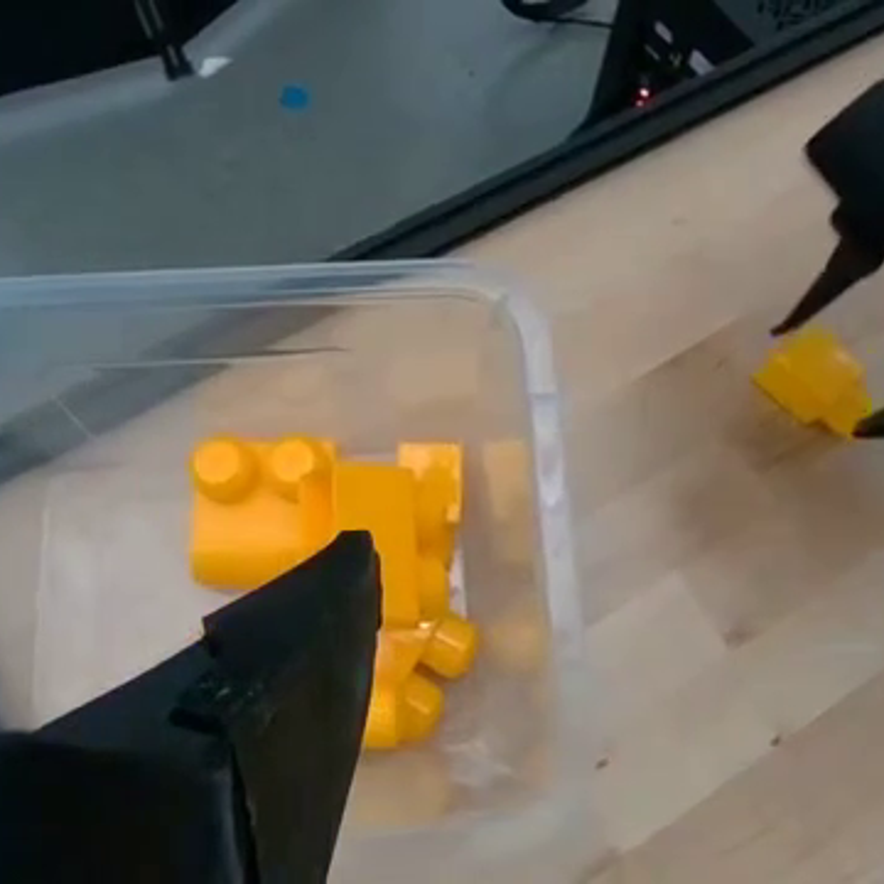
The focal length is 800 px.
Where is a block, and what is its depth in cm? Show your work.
Location: (814, 381)
Endpoints: (791, 418), (846, 349)
Size in the image = sqrt((846 - 791)^2 + (418 - 349)^2) = 88 px
Real size ≈ 4.3 cm
Distance = focal length * real size / size in the image = 800 * 4.3 / 88 = 39.1 cm
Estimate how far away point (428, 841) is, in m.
0.224
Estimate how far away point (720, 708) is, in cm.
38.1
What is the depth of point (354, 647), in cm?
9.3
